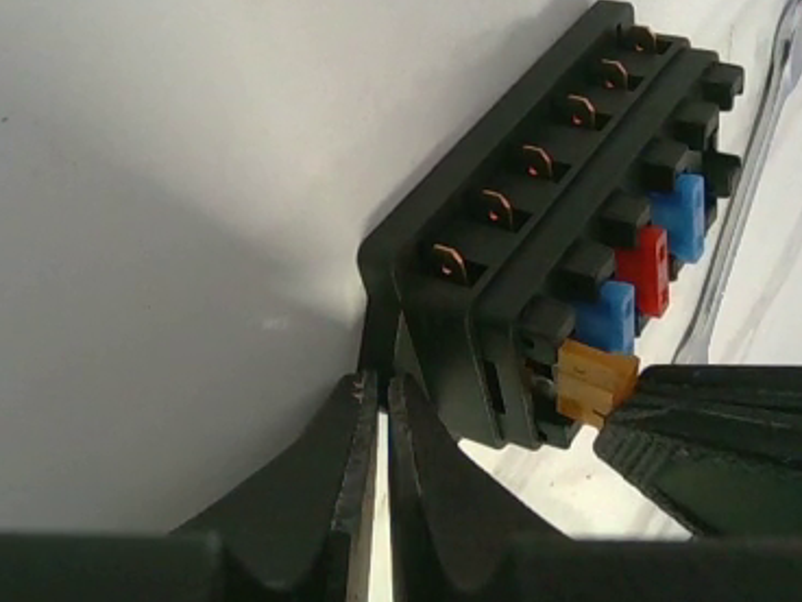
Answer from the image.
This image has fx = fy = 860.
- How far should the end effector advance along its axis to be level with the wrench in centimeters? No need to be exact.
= 20
